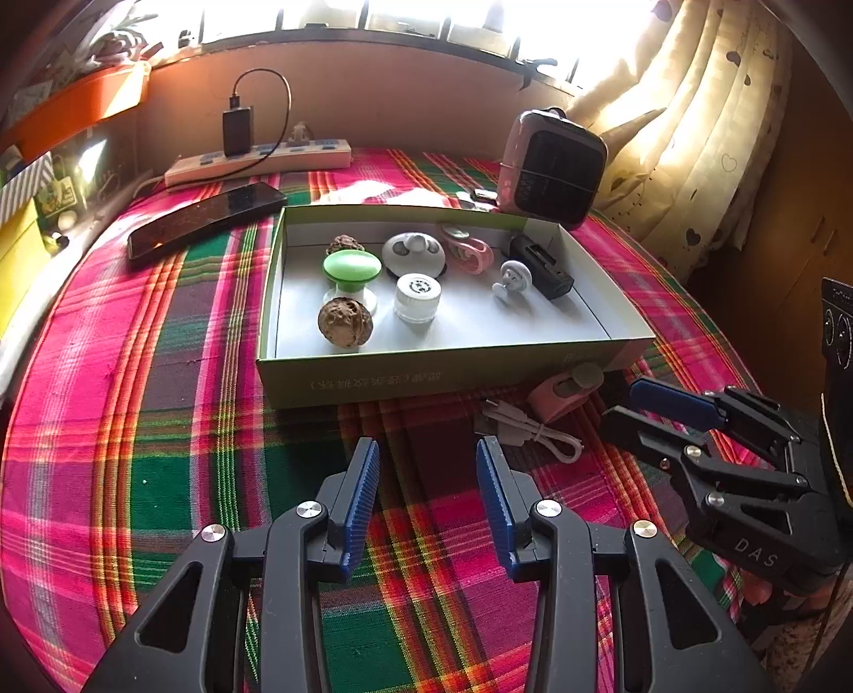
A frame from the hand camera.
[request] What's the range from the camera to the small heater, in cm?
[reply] 28.7 centimeters
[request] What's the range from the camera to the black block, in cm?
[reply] 24.2 centimeters
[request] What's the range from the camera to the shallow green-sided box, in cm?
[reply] 15.1 centimeters
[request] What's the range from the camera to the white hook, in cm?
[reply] 22.5 centimeters
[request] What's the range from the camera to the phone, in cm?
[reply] 22.4 centimeters
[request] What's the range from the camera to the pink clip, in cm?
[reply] 23.2 centimeters
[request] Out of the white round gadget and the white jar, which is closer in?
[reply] the white jar
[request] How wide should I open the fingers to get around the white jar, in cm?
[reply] 2.6 centimeters
